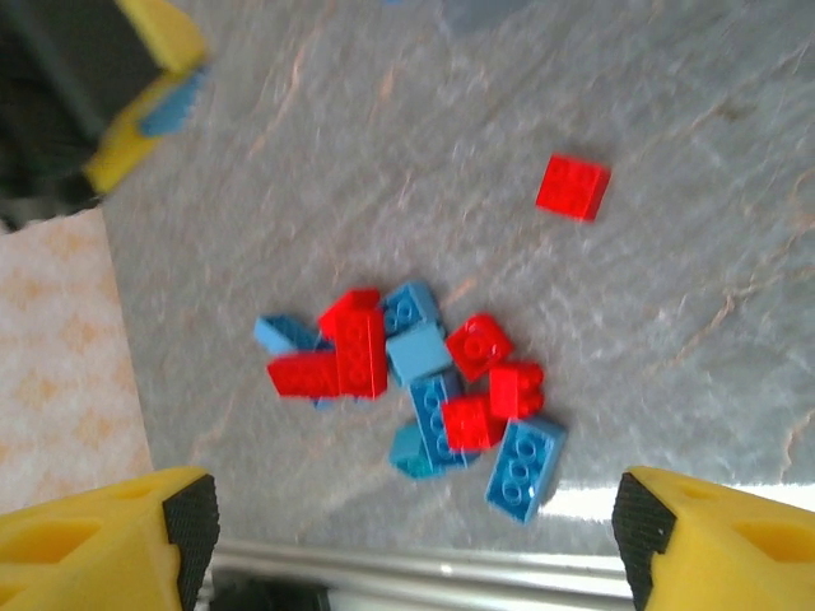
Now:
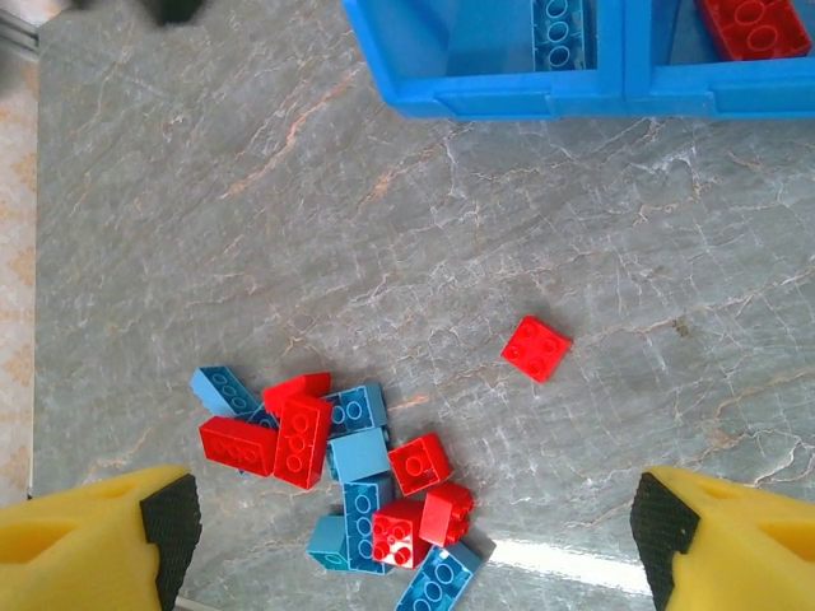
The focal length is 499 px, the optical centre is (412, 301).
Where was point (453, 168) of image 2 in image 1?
[451, 40]
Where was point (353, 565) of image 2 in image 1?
[435, 465]
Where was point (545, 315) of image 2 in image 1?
[575, 153]
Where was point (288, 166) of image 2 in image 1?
[299, 103]
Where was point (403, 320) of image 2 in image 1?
[434, 210]
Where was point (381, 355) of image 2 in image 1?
[421, 254]
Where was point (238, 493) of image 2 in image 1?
[321, 432]
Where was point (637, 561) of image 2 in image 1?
[735, 387]
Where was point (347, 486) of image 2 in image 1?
[413, 389]
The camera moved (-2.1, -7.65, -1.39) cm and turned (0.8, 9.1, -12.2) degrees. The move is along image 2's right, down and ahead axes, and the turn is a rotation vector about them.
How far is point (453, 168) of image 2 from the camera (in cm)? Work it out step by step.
Match in image 1: (451, 40)
Lens distortion: small
Corrected for the turn = (451, 40) rotated by (-0.8, -9.1, 12.2) degrees = (425, 56)
Parallax in y = 56 − 168 = -112 px
Pixels from centre = 56 − 301 = -245 px
Depth = (focal length × move down − pixels from centre × move ahead) / parallax = (499 × (-7.65) − (-245) × (-1.39)) / (-112) = (-3817.35 − 340.55) / (-112) = -4157.9 / (-112) = 37.1 cm
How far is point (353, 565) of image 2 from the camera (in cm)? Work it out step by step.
Match in image 1: (435, 465)
Lens distortion: small
Corrected for the turn = (435, 465) rotated by (-0.8, -9.1, 12.2) degrees = (319, 467)
Parallax in y = 467 − 565 = -98 px
Pixels from centre = 467 − 301 = 166 px
Depth = (focal length × move down − pixels from centre × move ahead) / parallax = (499 × (-7.65) − 166 × (-1.39)) / (-98) = (-3817.35 − (-230.74)) / (-98) = -3586.61 / (-98) = 36.6 cm
